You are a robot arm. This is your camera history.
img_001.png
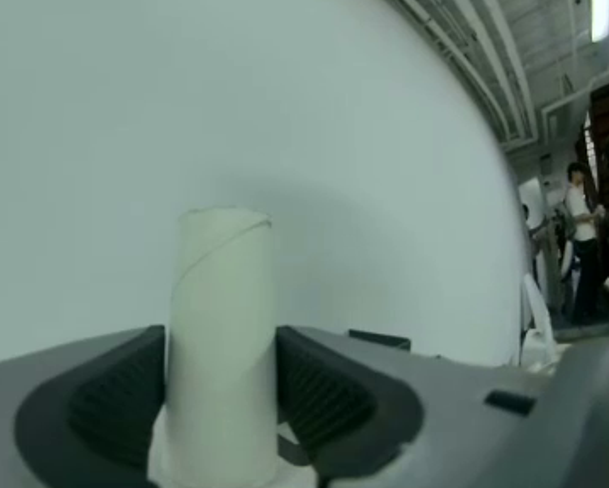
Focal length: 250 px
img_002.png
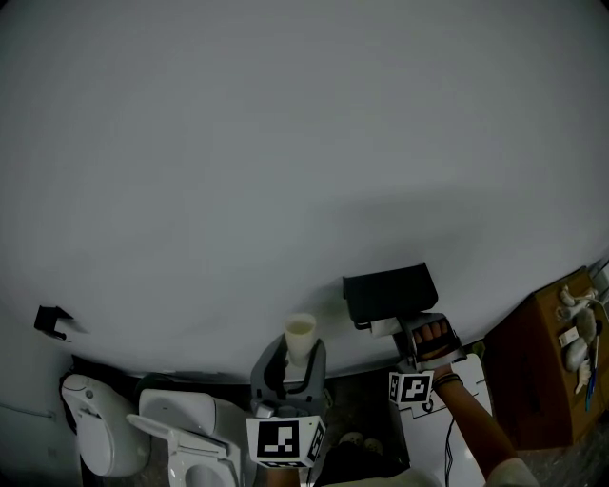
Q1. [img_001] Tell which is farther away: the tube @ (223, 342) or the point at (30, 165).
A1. point at (30, 165)

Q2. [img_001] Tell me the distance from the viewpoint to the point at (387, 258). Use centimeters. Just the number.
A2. 44.1

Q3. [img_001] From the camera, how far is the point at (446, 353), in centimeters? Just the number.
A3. 61.0

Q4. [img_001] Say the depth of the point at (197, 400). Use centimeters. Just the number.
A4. 9.6

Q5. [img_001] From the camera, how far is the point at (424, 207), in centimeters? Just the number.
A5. 58.9

